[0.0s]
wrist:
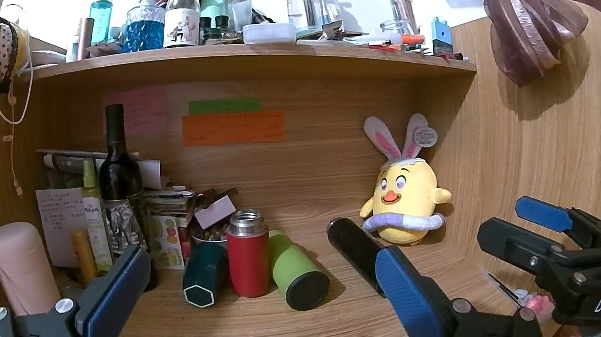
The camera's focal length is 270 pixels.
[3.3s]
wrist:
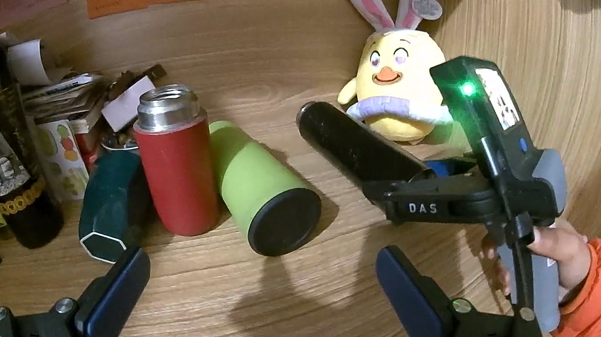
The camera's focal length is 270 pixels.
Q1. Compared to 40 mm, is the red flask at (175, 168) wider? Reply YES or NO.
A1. YES

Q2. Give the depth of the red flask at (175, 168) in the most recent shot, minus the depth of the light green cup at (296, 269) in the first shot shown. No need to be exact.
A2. -152 mm

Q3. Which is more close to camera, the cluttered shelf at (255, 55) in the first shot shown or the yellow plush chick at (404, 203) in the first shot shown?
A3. the cluttered shelf

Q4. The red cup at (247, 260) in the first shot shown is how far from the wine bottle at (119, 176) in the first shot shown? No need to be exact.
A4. ~221 mm

